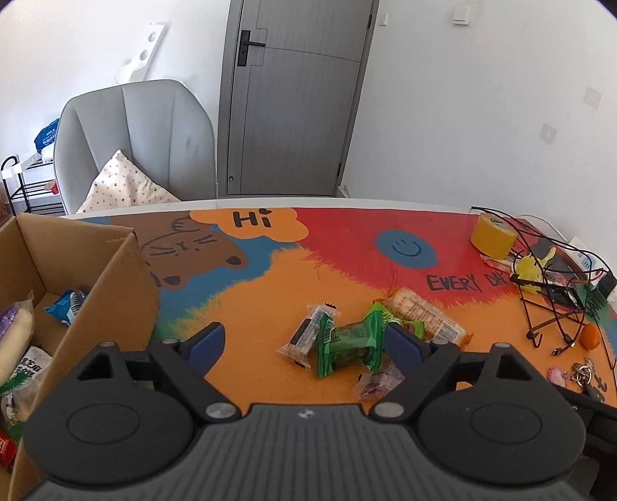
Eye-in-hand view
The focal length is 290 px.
From the camera's viewpoint, the farther of the yellow tape roll seen at (496,235) and pixel (299,157) is pixel (299,157).
From the camera's viewpoint, the farther of the grey chair seen at (135,143) and the dark bar seen at (309,335) is the grey chair.
From the camera's viewpoint, the farther of the green-wrapped snack seen at (351,341) and the open cardboard box seen at (116,270) is the green-wrapped snack.
From the camera's viewpoint, the farther of pixel (145,145) and the long biscuit pack seen at (424,314) is pixel (145,145).
From the camera's viewpoint, the farther of the purple packet seen at (380,382) and pixel (439,148) is pixel (439,148).
From the camera's viewpoint, the farther of pixel (208,238) and pixel (309,73) is pixel (309,73).
The estimated distance from the long biscuit pack seen at (424,314) to the dark bar seen at (309,335) is 117 mm.
